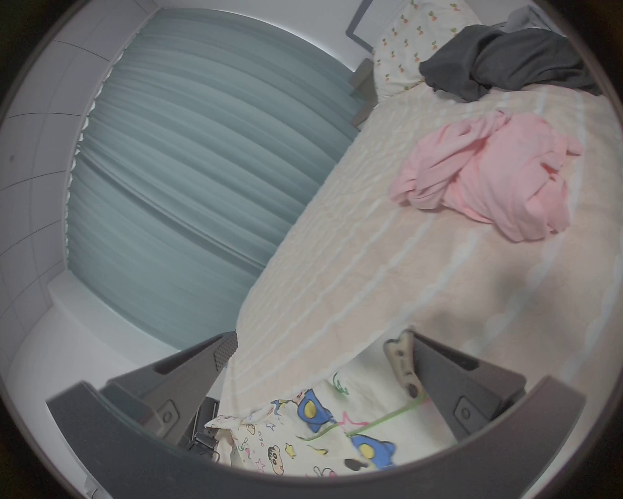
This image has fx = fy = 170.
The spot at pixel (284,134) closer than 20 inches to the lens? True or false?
false

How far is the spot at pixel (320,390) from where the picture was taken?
203 millimetres

